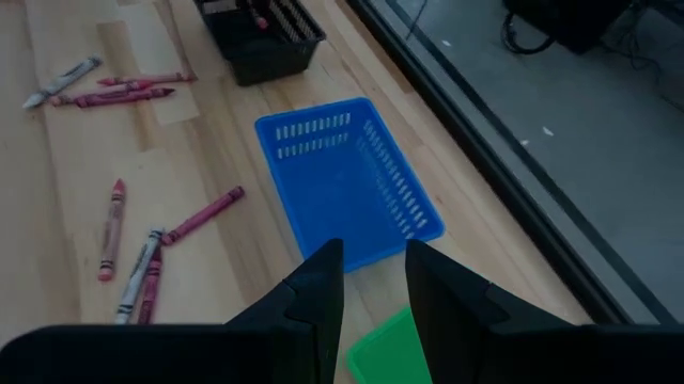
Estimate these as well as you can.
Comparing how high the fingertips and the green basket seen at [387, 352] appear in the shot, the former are higher.
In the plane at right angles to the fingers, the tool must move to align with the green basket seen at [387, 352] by 0.022 metres to the right and 0.152 metres down.
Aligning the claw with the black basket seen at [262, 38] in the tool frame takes 0.116 metres to the left and 0.086 metres up.
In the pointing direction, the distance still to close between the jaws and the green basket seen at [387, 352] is 0.111 metres.
